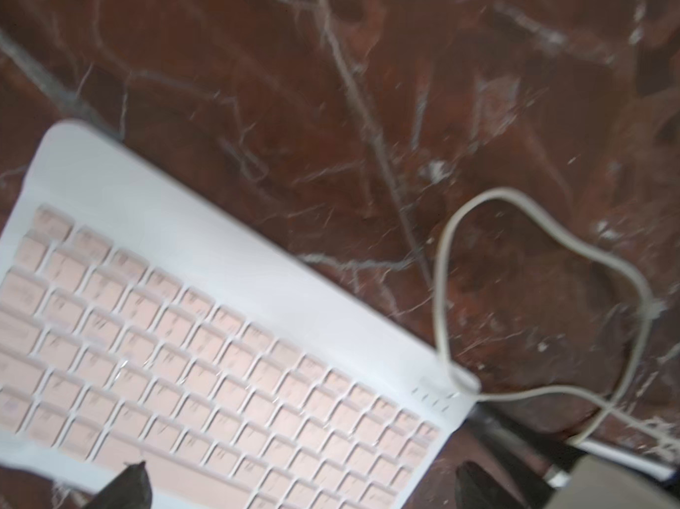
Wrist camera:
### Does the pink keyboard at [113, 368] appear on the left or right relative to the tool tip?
left

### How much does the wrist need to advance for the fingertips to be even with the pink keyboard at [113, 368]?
approximately 2.6 inches

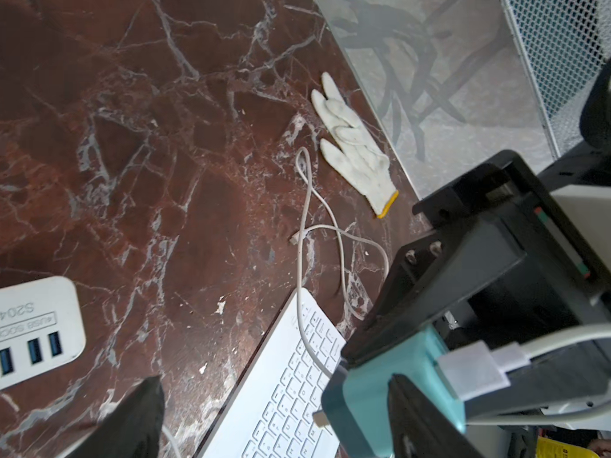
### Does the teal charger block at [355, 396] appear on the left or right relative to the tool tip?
right

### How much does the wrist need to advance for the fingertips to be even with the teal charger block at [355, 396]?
approximately 0.3 inches

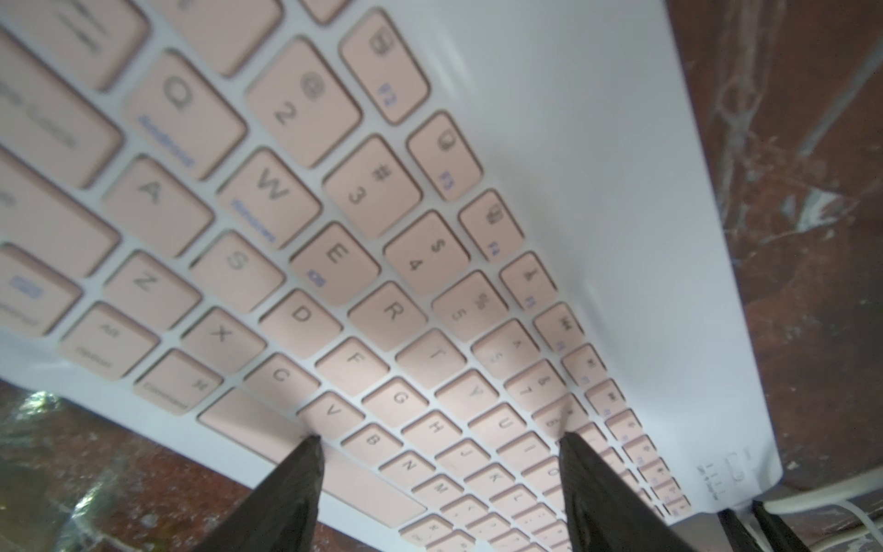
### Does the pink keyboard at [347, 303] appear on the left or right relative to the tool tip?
left

